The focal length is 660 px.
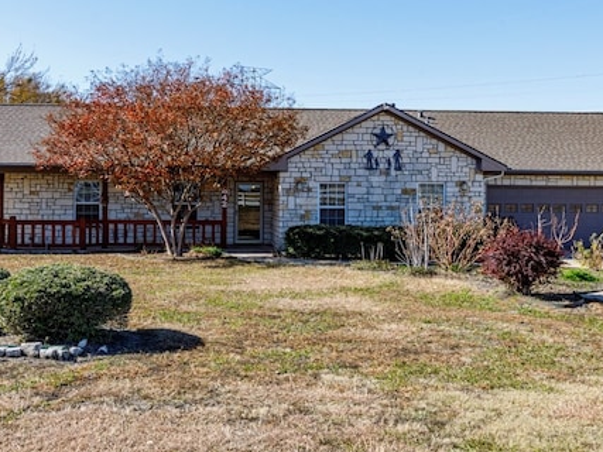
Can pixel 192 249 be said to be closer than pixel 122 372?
No

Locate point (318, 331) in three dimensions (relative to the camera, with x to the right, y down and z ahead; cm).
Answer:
(20, 126, 796)

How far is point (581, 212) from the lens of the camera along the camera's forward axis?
20745 millimetres

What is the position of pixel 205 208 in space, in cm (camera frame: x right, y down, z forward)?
(-291, -54, 1982)

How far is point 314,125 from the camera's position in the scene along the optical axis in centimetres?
2213

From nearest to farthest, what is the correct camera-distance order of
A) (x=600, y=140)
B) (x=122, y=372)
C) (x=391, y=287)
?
(x=122, y=372)
(x=391, y=287)
(x=600, y=140)

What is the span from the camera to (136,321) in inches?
322

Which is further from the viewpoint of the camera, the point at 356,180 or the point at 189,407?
the point at 356,180

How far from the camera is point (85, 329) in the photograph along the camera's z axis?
6643 millimetres

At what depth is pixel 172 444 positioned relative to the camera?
4162 mm

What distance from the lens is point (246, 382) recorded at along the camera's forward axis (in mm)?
5635

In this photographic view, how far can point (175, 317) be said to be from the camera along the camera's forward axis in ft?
28.0

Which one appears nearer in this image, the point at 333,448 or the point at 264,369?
the point at 333,448

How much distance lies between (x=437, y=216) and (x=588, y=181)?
8.58 meters

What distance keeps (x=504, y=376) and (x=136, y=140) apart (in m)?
10.9

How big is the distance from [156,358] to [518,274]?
6.66 metres

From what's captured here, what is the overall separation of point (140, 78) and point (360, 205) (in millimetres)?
6637

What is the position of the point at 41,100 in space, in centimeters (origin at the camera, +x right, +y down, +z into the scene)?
(-1559, -750, 3869)

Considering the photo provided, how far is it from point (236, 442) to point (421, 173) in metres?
14.5

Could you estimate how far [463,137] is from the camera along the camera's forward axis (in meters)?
22.6

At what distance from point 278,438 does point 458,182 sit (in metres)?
14.6

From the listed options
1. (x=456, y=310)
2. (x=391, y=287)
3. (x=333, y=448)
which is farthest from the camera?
(x=391, y=287)

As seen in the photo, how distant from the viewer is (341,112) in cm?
2358
